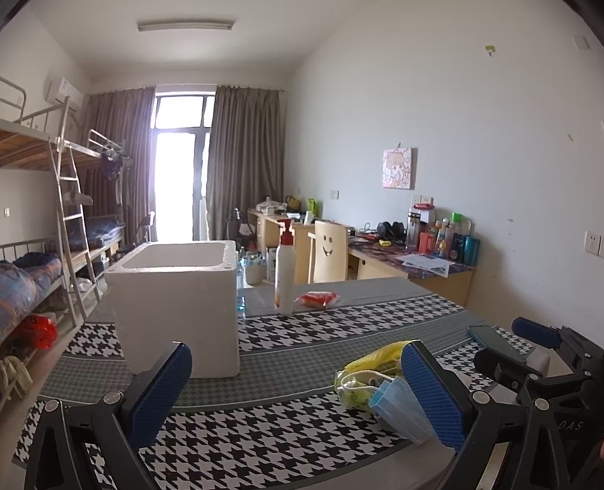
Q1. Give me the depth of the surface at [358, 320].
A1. Seen from the camera, the surface at [358, 320] lies at a depth of 0.51 m.

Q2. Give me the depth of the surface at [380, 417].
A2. Seen from the camera, the surface at [380, 417] lies at a depth of 0.22 m.

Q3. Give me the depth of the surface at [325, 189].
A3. Seen from the camera, the surface at [325, 189] lies at a depth of 2.73 m.

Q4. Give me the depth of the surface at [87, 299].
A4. Seen from the camera, the surface at [87, 299] lies at a depth of 1.78 m.

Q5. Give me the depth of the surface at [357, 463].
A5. Seen from the camera, the surface at [357, 463] lies at a depth of 0.18 m.

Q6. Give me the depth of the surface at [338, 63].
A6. Seen from the camera, the surface at [338, 63] lies at a depth of 2.29 m.

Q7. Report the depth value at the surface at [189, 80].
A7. Relative to the camera, the surface at [189, 80] sits at a depth of 3.10 m.

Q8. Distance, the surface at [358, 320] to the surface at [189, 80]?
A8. Straight-line distance, the surface at [358, 320] to the surface at [189, 80]: 4.24 m.

